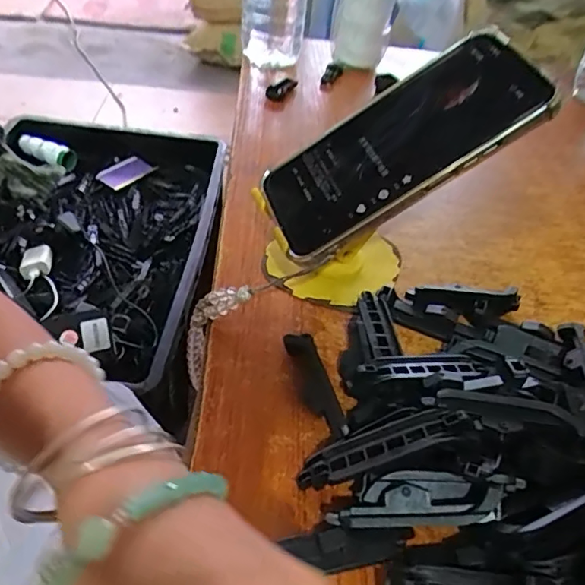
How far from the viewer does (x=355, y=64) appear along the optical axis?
628 millimetres

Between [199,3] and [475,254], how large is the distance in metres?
1.946

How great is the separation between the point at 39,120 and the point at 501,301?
3.319 feet

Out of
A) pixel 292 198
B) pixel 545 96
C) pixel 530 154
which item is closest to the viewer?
pixel 545 96

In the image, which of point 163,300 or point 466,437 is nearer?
point 466,437

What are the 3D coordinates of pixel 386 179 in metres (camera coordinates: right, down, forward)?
(0.054, -0.065, 0.309)

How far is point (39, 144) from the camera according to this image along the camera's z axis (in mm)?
1015

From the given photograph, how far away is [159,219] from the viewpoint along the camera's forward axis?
92.7 centimetres

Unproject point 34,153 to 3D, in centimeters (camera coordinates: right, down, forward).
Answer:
(-48.5, -26.2, 100.8)

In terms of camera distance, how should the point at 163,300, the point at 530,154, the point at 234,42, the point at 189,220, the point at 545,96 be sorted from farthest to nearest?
the point at 234,42 → the point at 189,220 → the point at 163,300 → the point at 530,154 → the point at 545,96

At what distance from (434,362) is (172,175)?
0.849 metres

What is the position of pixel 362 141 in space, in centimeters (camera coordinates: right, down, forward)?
(4.3, -9.1, 32.5)

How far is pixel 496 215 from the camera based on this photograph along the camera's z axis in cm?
44.6

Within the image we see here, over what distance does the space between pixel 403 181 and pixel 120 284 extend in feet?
1.997

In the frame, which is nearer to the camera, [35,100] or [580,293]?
[580,293]

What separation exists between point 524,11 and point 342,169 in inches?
35.95

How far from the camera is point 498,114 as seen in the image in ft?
0.965

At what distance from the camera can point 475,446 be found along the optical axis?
23.6 cm

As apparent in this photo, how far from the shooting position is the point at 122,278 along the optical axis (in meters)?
0.825

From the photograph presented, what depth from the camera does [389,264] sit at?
390 mm

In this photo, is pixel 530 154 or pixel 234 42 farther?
pixel 234 42

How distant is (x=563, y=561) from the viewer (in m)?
0.213

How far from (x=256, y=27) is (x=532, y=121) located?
399mm
